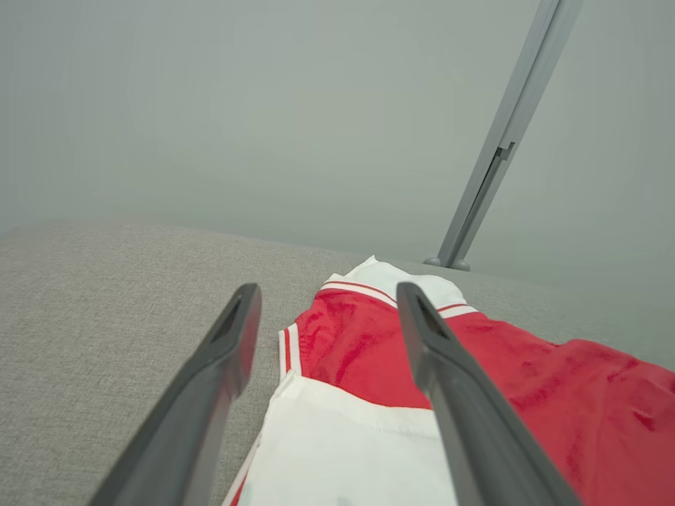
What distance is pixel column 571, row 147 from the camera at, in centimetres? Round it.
Around 67 centimetres
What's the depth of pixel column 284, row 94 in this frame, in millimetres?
Around 601 millimetres
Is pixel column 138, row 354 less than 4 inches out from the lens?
No
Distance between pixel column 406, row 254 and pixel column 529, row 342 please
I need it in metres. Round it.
Around 0.48 metres
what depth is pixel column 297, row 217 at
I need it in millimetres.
Around 713 millimetres
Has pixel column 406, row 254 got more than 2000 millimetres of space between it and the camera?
No
